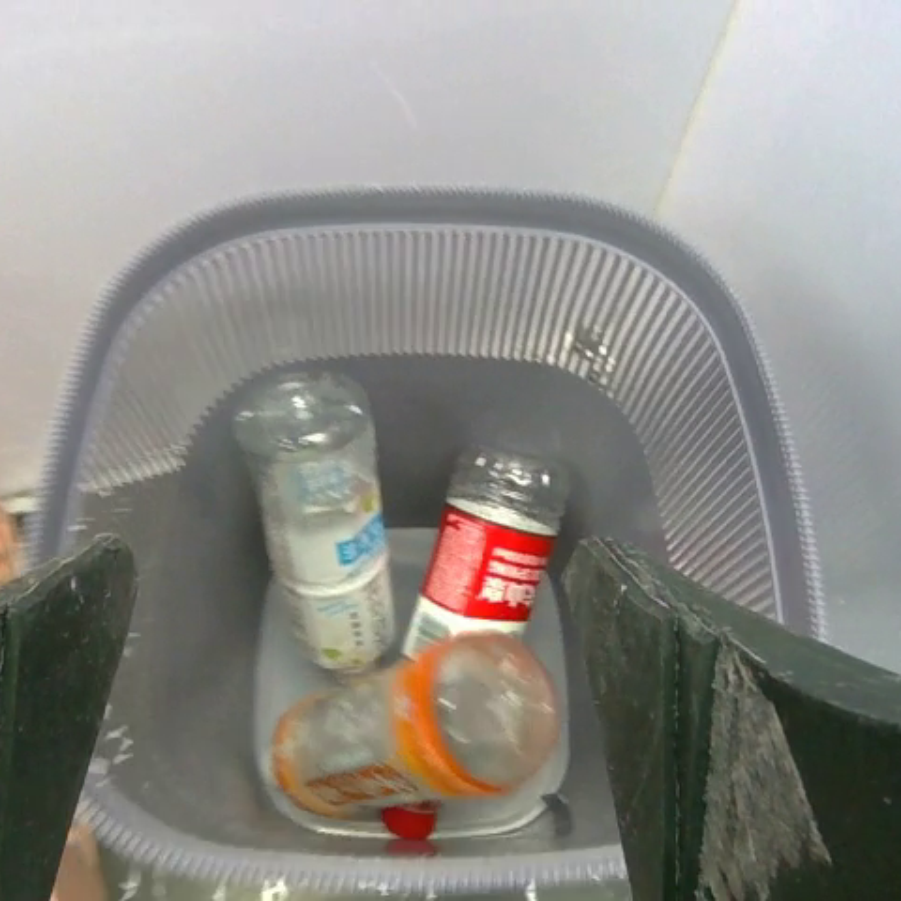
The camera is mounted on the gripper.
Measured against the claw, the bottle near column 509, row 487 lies right.
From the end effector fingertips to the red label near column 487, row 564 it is 28.8 centimeters.
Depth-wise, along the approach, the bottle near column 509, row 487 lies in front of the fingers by 18.2 centimeters.
